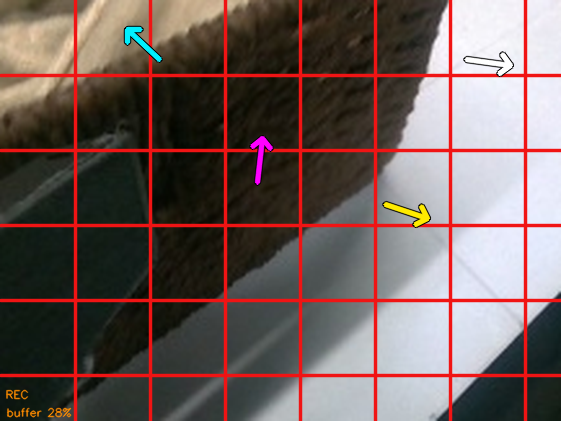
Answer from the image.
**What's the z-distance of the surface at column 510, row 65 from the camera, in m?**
0.264

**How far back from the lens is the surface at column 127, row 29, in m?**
0.127

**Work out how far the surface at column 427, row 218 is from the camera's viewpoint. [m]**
0.221

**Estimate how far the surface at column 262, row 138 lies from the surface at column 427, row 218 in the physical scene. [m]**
0.104

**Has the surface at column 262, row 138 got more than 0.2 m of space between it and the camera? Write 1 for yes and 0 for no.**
0

